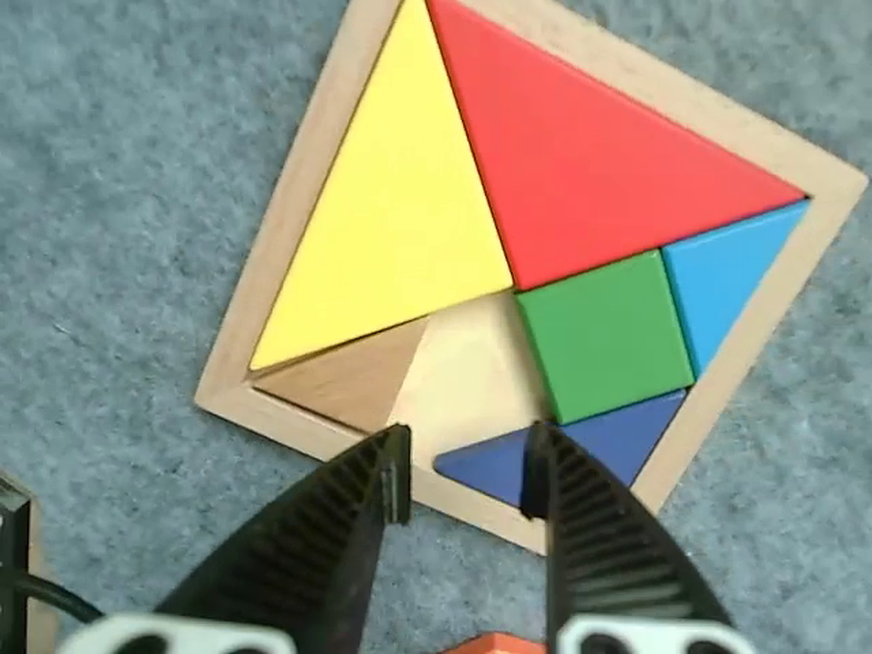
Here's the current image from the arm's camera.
Question: The green square doesn't move. Which way, right or left, does the large yellow triangle near column 401, row 245 need to travel in the image to reach it?
Answer: right

Question: In the image, to move the red triangle near column 594, row 183 to the green square, is the direction down or up?
Answer: down

Question: Which way along the image's horizontal axis does the red triangle near column 594, row 183 need to go to meet the large yellow triangle near column 401, row 245? Reply with left or right.
Answer: left

